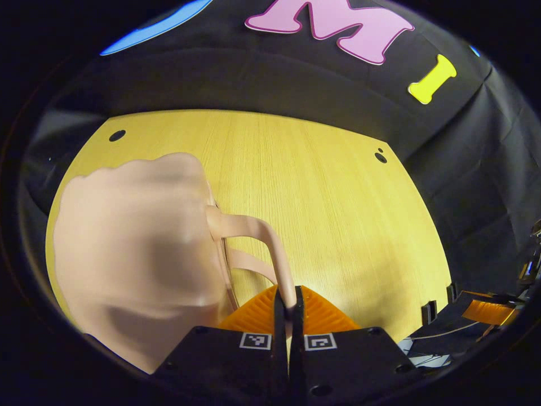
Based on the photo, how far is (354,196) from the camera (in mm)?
427

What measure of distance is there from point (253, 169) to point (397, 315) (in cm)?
52.0

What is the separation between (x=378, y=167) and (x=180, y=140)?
0.612m

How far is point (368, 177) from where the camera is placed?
480 mm

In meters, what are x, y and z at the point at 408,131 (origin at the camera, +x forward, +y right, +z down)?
(0.536, 0.558, -0.351)

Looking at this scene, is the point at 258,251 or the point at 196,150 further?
the point at 196,150

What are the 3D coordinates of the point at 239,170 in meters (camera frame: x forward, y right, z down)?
(0.395, -0.069, -0.082)

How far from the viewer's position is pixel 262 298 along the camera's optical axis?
0.114 m

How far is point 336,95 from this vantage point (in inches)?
16.36

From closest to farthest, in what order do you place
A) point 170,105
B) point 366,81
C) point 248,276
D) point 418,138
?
point 248,276 < point 366,81 < point 170,105 < point 418,138

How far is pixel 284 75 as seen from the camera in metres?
0.357

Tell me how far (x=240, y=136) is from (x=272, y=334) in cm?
47.7

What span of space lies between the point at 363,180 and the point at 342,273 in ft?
1.002

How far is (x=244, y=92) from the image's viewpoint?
1.362ft

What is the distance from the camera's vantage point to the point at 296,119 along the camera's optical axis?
541 millimetres

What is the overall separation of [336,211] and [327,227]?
54mm

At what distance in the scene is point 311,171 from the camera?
17.32 inches

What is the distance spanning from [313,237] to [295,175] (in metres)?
0.169

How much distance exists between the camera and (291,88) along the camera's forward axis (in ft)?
1.325

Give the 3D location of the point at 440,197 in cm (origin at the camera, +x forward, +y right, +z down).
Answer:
(64.0, 87.7, -4.0)

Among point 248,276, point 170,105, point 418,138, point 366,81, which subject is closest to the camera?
point 248,276

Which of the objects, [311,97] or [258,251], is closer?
[258,251]
